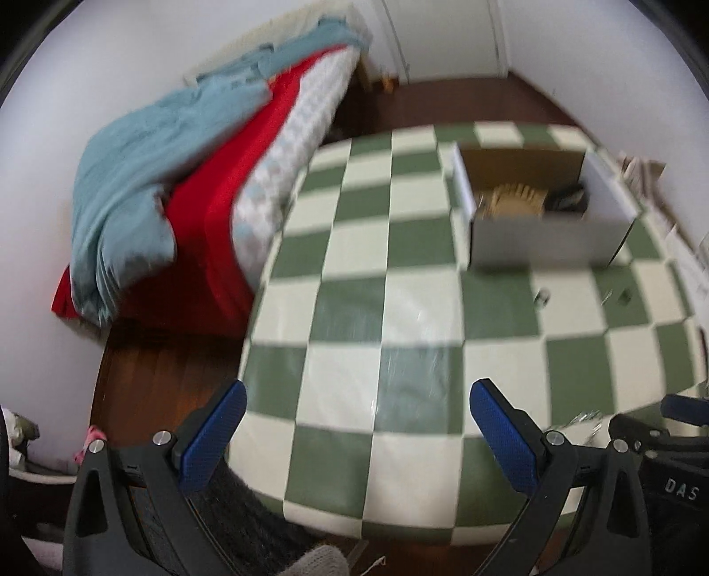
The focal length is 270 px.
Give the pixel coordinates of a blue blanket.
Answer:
(133, 186)

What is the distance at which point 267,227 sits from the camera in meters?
0.41

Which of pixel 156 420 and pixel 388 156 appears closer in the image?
pixel 388 156

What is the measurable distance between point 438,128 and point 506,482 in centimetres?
51.7

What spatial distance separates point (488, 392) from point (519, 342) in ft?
0.48

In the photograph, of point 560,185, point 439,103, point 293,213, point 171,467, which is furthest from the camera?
point 439,103

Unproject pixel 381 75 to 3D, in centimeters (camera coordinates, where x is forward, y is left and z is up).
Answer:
(163.4, -20.2, 180.8)

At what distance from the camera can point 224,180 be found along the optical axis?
438mm

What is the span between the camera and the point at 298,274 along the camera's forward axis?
325 mm

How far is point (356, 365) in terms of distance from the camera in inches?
9.67

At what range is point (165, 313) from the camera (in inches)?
23.98

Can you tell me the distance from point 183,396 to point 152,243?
72.4 cm

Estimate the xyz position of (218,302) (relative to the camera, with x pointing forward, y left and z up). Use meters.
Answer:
(0.515, 0.287, -0.004)

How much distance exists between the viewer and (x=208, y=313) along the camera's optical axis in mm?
560

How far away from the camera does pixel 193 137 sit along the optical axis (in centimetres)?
51.6

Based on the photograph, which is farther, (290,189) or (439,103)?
(439,103)

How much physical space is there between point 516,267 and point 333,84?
100.3cm

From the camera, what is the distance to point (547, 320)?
206mm

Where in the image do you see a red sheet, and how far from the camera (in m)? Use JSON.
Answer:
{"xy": [231, 186], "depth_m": 0.419}
